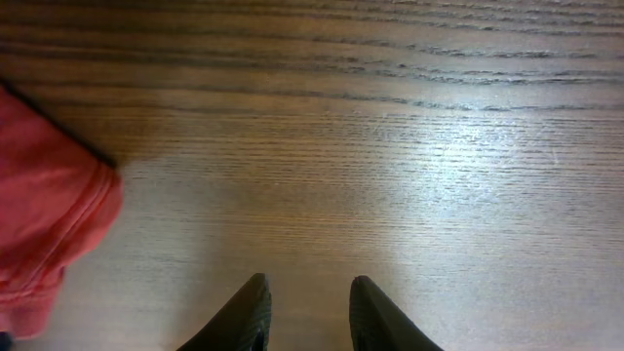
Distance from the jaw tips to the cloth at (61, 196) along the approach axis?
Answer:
1.8 in
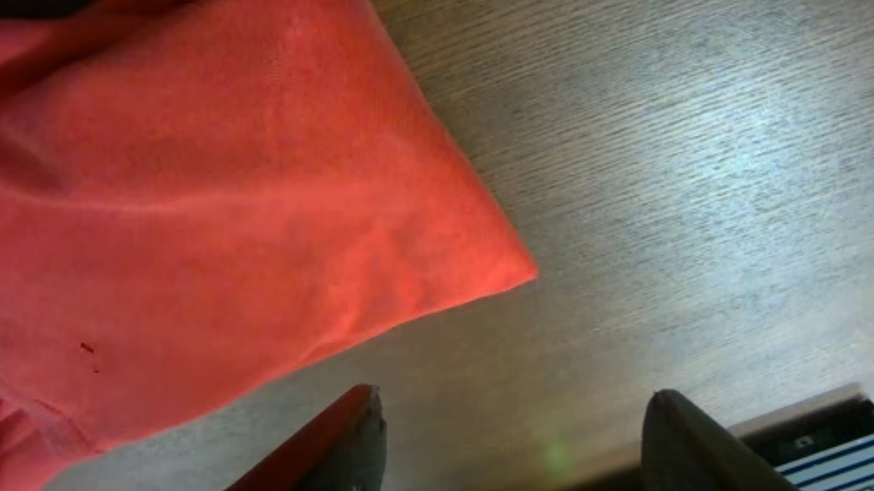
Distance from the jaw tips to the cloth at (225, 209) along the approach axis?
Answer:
3.5 in
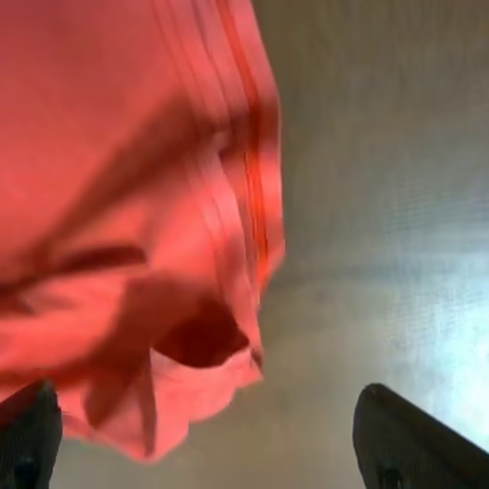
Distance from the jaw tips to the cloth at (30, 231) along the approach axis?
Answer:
5.1 in
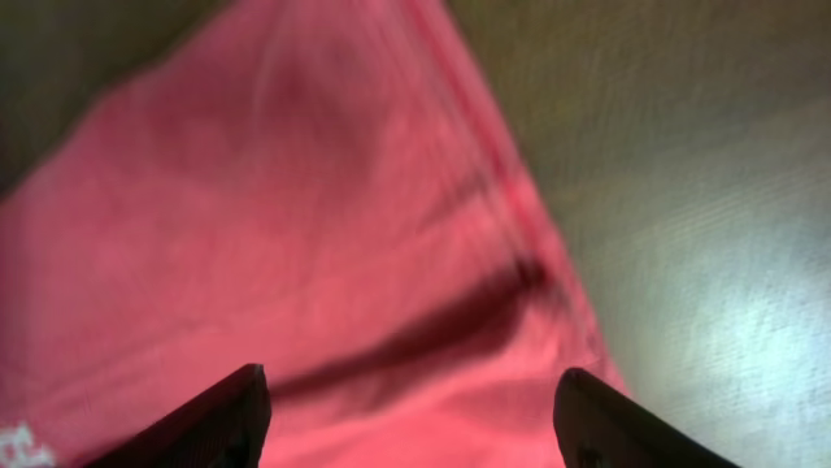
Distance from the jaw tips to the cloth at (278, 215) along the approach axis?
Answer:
5.0 in
